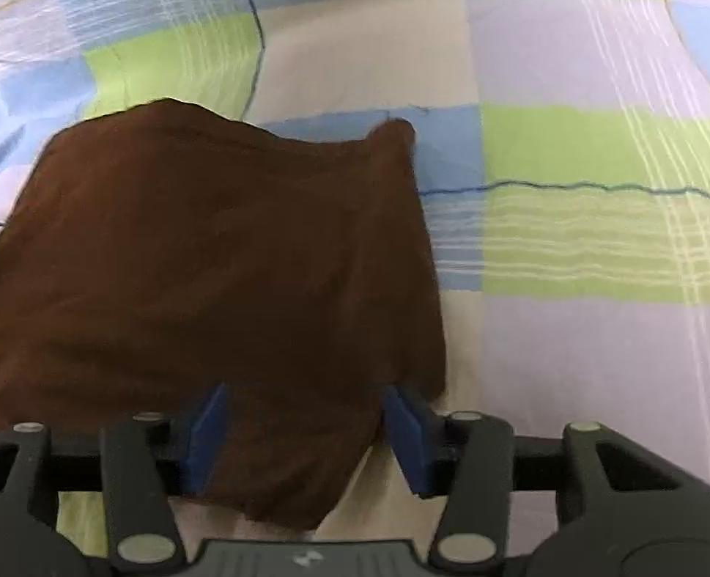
Judging by depth only, is the spot at pixel (374, 325) nearer to the viewer than the spot at pixel (84, 100)?
1: Yes
2: No
1
What's the range from the camera to the spot at pixel (316, 358)?
1: 22.1 centimeters
2: 14.2 centimeters
1
Is the spot at pixel (697, 308) more than 9 centimeters from where the picture was taken?
1: No
2: Yes
2
Does the camera see the spot at pixel (636, 56) at a greater distance than the spot at pixel (311, 286)?
1: No
2: Yes
2
Quick one: depth of the spot at pixel (473, 15)?
1: 37.3 centimeters
2: 106.5 centimeters
3: 63.0 centimeters
1
